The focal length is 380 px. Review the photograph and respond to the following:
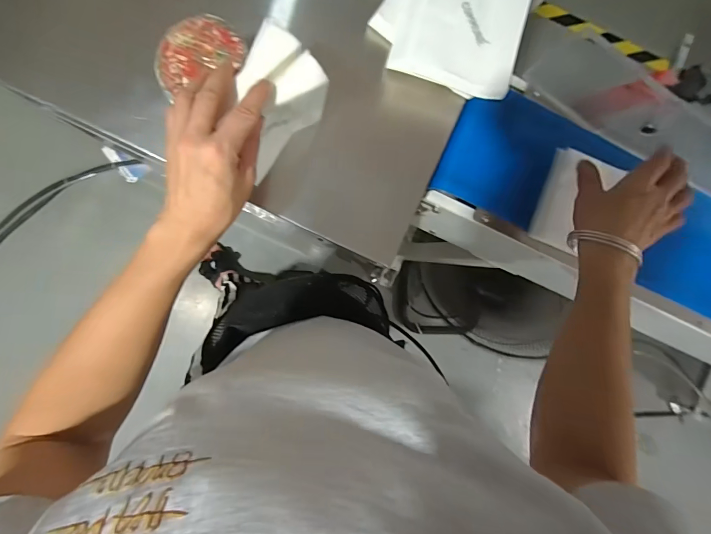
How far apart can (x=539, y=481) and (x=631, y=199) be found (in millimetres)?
304

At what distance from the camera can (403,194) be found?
0.492m

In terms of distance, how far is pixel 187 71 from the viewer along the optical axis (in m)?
0.325

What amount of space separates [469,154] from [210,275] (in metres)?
0.976

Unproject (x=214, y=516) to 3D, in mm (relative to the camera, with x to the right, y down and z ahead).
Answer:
(-60, 105, 163)

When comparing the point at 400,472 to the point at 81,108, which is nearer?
the point at 400,472

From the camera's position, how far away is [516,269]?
68.5 centimetres

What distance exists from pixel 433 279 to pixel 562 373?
888 millimetres

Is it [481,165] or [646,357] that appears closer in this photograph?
[481,165]

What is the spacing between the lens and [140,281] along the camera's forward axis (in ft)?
0.982

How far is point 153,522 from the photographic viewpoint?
6.30 inches

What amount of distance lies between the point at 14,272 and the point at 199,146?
1446 mm

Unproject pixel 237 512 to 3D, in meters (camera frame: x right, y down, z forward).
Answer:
(-0.051, 0.103, 0.164)

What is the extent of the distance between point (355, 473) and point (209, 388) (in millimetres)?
102

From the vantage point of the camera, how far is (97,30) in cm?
71.9

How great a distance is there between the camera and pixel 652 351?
5.179ft

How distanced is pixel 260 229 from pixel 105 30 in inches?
27.28

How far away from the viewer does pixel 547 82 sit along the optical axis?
52.4cm

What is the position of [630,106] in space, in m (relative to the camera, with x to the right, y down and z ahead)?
(0.323, -0.192, 0.465)

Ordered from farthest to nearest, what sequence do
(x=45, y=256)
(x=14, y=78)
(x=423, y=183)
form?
(x=45, y=256)
(x=14, y=78)
(x=423, y=183)

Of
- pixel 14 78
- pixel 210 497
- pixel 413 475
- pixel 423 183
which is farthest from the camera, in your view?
pixel 14 78

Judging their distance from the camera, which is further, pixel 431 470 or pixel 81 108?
pixel 81 108

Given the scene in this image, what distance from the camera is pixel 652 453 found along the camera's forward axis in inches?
68.41
